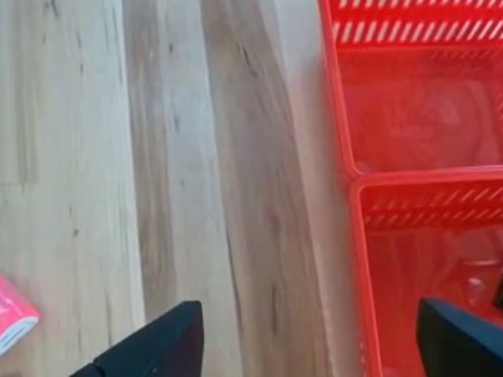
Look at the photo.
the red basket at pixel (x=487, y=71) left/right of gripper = Right
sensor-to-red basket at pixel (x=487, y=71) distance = 0.291 metres
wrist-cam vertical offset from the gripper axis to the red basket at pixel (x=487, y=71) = Up: 0.047 metres
